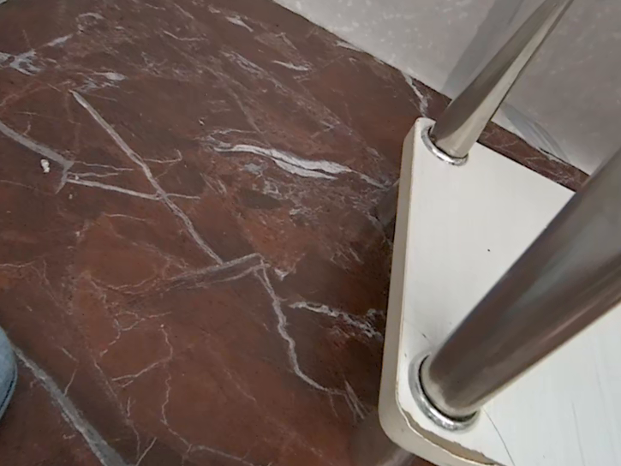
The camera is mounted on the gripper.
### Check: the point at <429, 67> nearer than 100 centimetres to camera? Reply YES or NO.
YES

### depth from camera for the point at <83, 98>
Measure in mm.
Approximately 347 millimetres.

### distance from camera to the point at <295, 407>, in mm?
280 millimetres or so.

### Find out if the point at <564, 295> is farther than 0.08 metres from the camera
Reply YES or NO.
YES

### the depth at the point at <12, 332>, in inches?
It's about 9.7 inches away.

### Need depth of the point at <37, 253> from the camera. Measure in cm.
About 27.3 centimetres from the camera.

